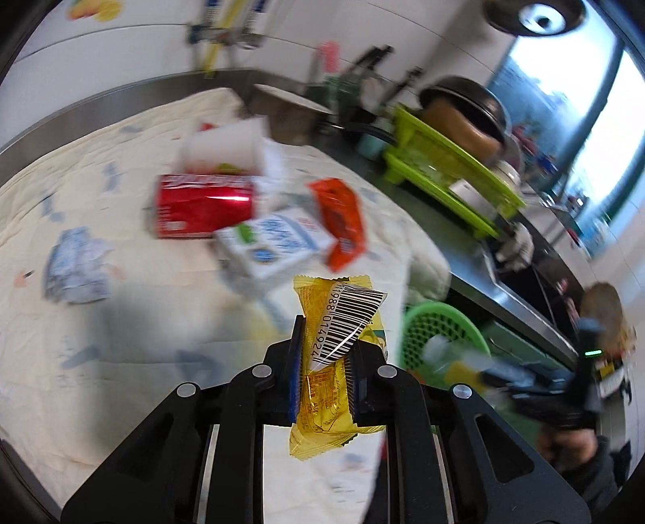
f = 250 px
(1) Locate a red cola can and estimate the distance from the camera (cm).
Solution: [201, 205], 21.2 centimetres
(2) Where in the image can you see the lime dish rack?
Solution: [448, 165]
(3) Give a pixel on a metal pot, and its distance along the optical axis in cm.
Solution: [286, 100], 40.0 centimetres
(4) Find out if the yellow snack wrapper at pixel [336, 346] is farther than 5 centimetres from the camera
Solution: yes
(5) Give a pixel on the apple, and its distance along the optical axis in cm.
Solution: I don't see any apple in this image.
